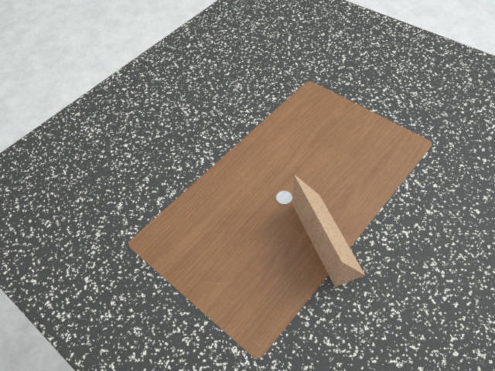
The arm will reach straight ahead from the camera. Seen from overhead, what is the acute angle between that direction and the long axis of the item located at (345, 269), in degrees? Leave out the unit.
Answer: 15
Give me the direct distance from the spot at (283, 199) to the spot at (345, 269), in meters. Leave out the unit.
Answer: 0.139
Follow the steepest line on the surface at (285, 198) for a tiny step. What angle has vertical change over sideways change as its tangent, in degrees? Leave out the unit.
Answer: 0
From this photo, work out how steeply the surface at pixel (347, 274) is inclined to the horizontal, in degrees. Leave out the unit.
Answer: 90
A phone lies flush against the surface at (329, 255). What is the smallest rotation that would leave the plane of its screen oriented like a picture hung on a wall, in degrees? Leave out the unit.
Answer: 0
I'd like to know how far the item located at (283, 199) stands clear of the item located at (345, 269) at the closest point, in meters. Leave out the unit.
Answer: 0.004
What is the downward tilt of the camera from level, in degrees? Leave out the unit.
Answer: 54
